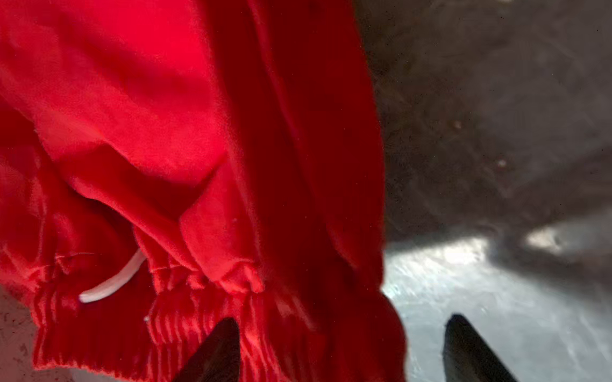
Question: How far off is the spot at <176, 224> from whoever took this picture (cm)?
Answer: 16 cm

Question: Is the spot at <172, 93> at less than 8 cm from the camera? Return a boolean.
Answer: false

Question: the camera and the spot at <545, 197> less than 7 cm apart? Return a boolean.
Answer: false

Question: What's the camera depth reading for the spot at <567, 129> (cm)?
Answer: 8 cm

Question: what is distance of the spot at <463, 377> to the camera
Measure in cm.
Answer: 8 cm

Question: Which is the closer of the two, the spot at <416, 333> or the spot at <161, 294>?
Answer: the spot at <416, 333>

